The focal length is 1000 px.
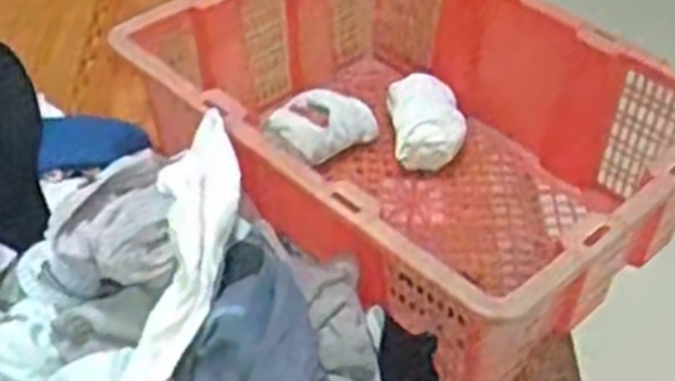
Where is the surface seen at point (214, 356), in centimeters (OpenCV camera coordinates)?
(-8.1, 10.9, 66.2)

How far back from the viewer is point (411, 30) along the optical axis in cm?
103.9

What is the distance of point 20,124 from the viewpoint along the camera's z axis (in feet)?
3.002

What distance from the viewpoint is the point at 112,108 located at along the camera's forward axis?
105.6 centimetres

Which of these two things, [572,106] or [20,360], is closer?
[20,360]

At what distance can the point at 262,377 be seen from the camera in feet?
2.104

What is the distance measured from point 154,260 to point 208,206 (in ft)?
0.182

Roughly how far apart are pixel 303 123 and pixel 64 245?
0.283 meters

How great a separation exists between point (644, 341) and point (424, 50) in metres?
0.454

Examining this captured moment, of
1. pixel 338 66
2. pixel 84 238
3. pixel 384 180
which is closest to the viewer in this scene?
pixel 84 238

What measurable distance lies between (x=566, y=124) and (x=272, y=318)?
0.425m

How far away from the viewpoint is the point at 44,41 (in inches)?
44.54

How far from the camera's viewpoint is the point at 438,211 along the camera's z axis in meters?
0.943

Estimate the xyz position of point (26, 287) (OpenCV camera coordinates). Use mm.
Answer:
(-240, 75, 781)

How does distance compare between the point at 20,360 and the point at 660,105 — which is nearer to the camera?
the point at 20,360

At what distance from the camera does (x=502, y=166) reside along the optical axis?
100.6 cm

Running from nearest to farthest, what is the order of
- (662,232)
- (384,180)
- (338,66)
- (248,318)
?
(248,318), (662,232), (384,180), (338,66)

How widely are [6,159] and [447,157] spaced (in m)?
0.405

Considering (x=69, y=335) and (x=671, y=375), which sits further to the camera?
(x=671, y=375)

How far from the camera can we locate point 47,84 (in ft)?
3.544

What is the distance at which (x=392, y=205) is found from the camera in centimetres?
94.4

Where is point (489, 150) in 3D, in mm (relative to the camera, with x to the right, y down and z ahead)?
(154, -41, 1009)

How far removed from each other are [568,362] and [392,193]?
0.772 ft
